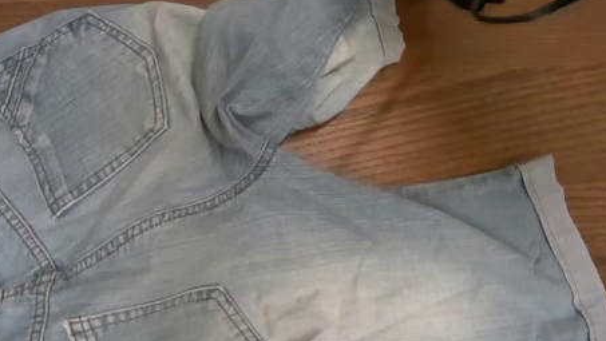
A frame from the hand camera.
| depth at the thick stitched denim | 336 millimeters |
| breadth of the stitched back pocket at pixel (x=72, y=90) | 126 millimeters |
| the stitched back pocket at pixel (x=72, y=90) distance from lens | 349 millimeters |
| the stitched back pocket at pixel (x=72, y=90) ↔ the thick stitched denim at pixel (x=121, y=240) distance | 129 millimeters |
